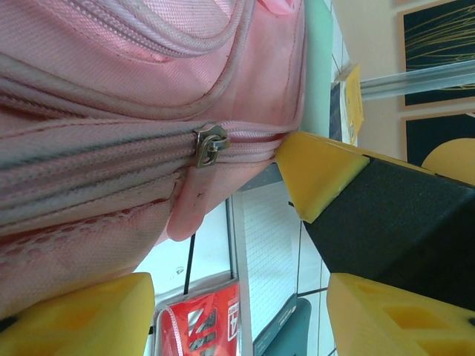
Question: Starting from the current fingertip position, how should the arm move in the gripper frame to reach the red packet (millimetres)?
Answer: left 24mm, then down 81mm, then forward 46mm

